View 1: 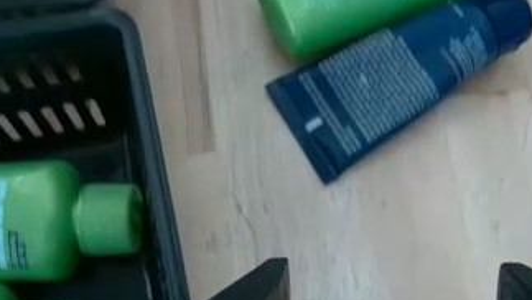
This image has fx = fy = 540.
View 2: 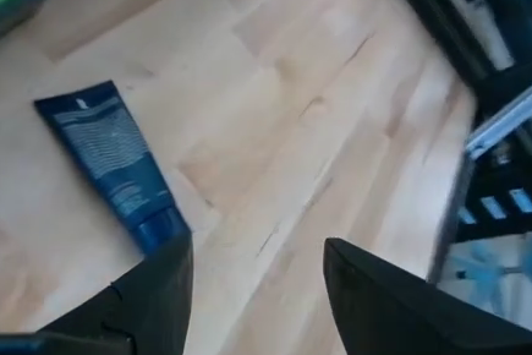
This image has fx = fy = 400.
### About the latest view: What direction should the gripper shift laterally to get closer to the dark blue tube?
left

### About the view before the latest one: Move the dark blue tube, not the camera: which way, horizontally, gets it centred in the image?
left

